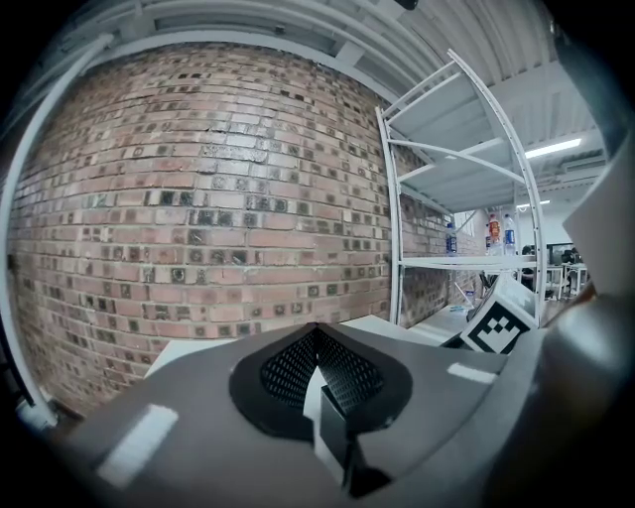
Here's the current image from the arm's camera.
Looking through the camera, the spot at pixel (434, 304) is about 101.5 cm away.
The camera is separated from the spot at pixel (400, 263) by 66.3 cm.
The distance between the lens and the spot at pixel (272, 284) is 47.8 cm.
